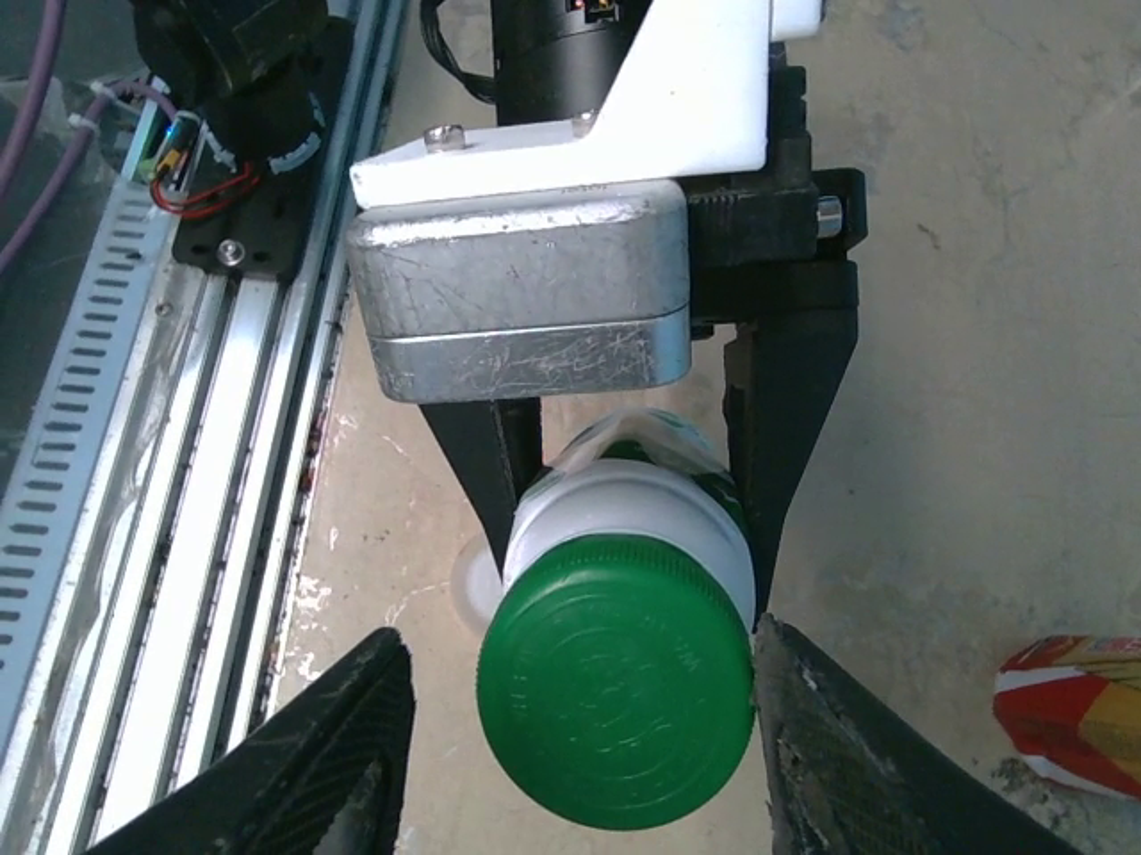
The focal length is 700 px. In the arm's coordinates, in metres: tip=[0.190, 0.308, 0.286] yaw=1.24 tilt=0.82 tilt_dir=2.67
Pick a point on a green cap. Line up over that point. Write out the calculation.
Green cap: pixel (615, 663)
Going straight down, the gripper lands at: (581, 661)
Error right in the picture ≈ 0.005 m
Error up in the picture ≈ 0.000 m
Picture right, in the arm's axes = (cos(yaw), sin(yaw)) = (cos(1.24), sin(1.24)) = (0.325, 0.946)
Picture up, in the arm's axes = (-sin(yaw), cos(yaw)) = (-0.946, 0.325)
Move = error right × picture right + error up × picture up = 0.005 × (0.325, 0.946) + 0.000 × (-0.946, 0.325) = (0.002, 0.005) m
New position = tip + move = (0.190, 0.308) + (0.002, 0.005) = (0.192, 0.313) m
Length of the move = √(0.002² + 0.005²) = 0.005 m
Lined up already (within 0.02 m)? 0.005 < 0.02, so yes
